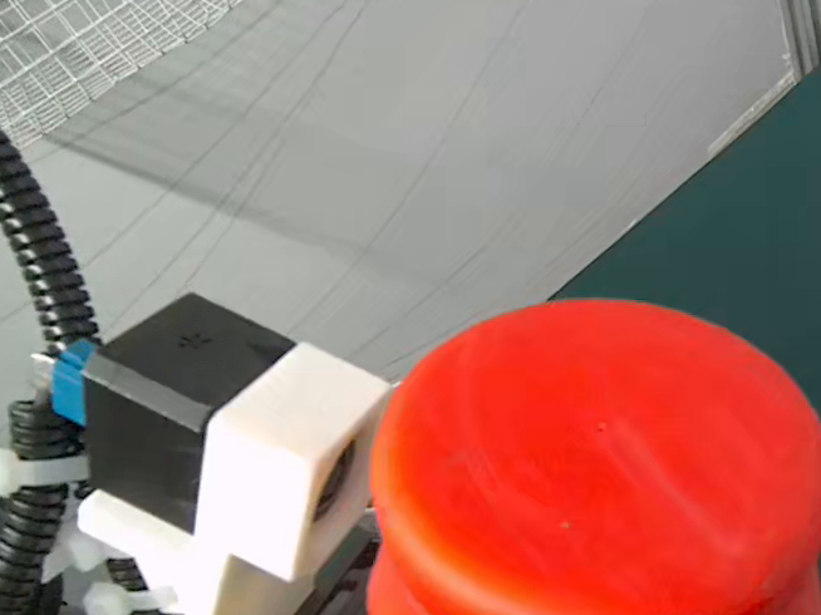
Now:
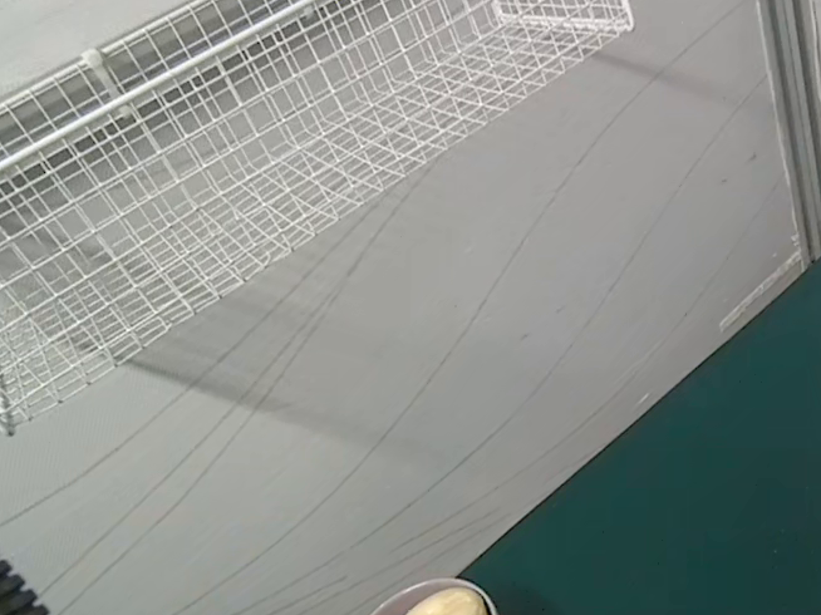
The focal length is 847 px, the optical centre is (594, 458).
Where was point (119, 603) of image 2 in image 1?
hidden
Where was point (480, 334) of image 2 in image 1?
[456, 148]
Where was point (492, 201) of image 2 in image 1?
[461, 5]
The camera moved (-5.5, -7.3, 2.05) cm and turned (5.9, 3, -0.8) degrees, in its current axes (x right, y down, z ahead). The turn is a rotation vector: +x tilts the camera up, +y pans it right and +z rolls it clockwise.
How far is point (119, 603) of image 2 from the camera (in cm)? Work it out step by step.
Same point in image 1: hidden, so can't triangulate
Estimated depth ≈ 58.9 cm
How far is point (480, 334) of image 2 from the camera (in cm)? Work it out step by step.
Same point in image 1: (456, 148)
Lens distortion: small, but non-square pixels can throw off triangulation
Estimated depth ≈ 68.4 cm
